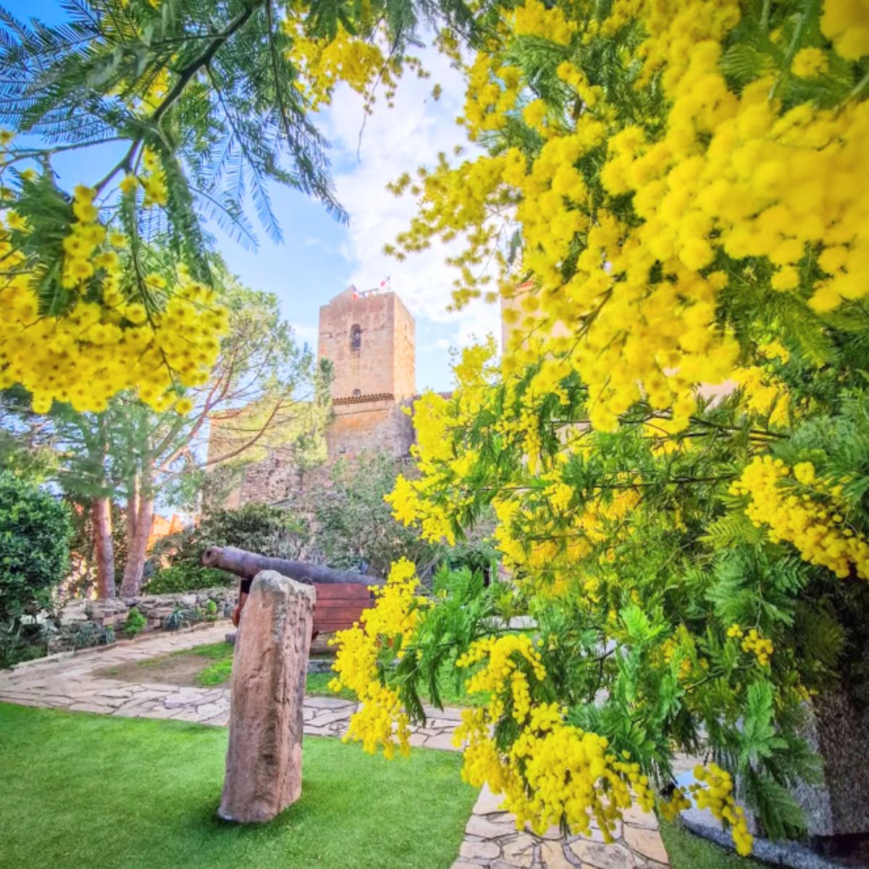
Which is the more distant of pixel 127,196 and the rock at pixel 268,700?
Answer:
The rock at pixel 268,700.
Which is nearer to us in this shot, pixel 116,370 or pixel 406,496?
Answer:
Pixel 116,370.
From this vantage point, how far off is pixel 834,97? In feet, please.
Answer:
4.7 feet.
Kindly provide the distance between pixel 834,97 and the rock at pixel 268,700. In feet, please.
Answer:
12.6 feet.
